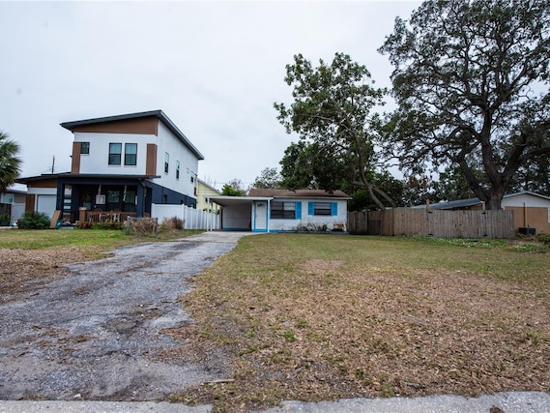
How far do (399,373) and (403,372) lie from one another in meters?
0.04

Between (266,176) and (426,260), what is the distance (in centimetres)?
4193

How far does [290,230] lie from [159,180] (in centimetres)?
888

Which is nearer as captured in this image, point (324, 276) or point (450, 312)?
point (450, 312)

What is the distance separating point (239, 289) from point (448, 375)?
2.74m

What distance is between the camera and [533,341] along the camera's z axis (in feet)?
9.13

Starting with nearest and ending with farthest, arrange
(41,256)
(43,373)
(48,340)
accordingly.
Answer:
(43,373)
(48,340)
(41,256)

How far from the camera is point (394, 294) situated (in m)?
4.21

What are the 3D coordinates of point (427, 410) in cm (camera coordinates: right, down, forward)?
(90, 121, 190)

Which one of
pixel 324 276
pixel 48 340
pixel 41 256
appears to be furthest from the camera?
pixel 41 256

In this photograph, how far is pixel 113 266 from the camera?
20.2ft

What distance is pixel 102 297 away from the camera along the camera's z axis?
161 inches

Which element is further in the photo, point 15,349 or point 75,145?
point 75,145

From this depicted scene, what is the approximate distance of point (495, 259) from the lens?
26.3 ft

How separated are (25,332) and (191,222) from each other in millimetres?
17358

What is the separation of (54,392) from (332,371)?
183 centimetres

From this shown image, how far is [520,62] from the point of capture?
55.5 feet

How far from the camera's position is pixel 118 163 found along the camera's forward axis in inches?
722

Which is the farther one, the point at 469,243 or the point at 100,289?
the point at 469,243

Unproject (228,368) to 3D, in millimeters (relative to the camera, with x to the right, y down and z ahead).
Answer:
(-329, 1152, 2295)

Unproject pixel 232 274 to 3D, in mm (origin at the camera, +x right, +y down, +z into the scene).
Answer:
(-714, 1137, 5431)

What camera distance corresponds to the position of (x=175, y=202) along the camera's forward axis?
73.5ft

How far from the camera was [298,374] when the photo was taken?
7.33 ft
